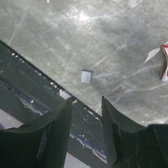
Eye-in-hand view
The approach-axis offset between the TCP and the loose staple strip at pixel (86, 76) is 3.9 centimeters.
